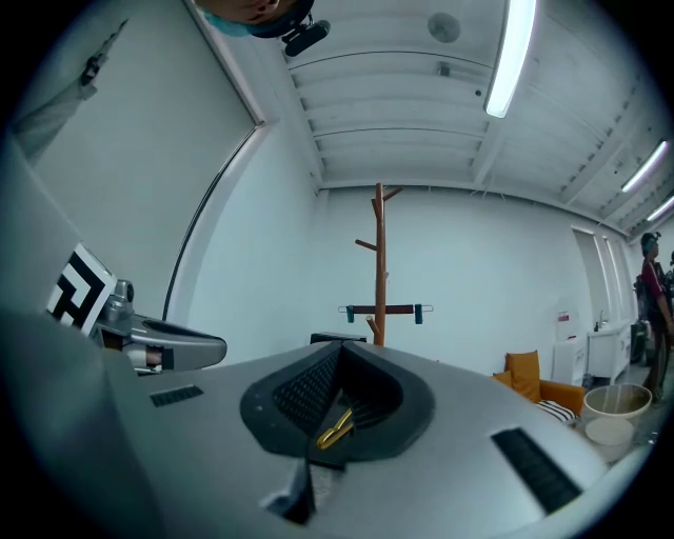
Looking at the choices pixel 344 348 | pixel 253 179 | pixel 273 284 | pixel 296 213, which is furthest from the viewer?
pixel 296 213

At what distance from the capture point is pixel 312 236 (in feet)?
6.018

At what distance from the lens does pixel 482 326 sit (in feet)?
3.716

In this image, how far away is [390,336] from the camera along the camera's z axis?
4.288 feet

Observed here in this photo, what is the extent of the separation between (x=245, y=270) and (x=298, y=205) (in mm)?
913

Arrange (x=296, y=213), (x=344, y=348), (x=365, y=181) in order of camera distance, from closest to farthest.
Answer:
(x=344, y=348) → (x=296, y=213) → (x=365, y=181)

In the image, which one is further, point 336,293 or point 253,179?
point 336,293

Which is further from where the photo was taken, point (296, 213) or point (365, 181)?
point (365, 181)

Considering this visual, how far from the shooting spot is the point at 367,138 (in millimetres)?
1445

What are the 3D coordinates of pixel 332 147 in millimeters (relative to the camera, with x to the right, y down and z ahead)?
(-126, -1378, 1611)

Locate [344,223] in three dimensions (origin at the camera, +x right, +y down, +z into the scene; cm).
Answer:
(2.3, -48.9, 181.9)

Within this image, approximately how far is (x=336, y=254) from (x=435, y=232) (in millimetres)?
1099

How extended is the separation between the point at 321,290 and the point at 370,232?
813 millimetres

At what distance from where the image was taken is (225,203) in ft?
2.367

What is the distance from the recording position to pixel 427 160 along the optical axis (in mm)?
1548

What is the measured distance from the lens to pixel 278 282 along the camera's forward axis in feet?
4.096

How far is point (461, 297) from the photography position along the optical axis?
1.277 m

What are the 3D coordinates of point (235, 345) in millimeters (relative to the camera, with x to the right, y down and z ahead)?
(-639, 478, 781)

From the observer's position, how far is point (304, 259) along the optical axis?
171.7 centimetres

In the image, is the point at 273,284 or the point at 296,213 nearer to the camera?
the point at 273,284

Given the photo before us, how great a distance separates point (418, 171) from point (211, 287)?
7.593 ft

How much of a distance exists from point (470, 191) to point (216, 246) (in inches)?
103.55

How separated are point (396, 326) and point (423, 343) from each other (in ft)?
0.940
